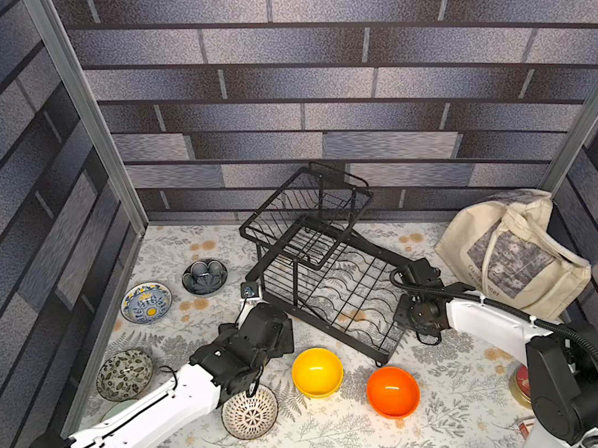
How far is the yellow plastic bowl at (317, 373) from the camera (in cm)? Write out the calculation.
Edge pixels: (291, 373), (343, 373)
True size ~ 11.5 cm
Size in the image = 343 - 291 = 52 px
Focal length ~ 400 px
Depth = focal length * true size / size in the image = 400 * 11.5 / 52 = 88.5 cm
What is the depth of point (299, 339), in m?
0.991
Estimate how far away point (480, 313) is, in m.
0.616
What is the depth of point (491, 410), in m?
0.879
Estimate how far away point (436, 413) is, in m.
0.878
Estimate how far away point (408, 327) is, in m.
0.873
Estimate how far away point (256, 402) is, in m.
0.870
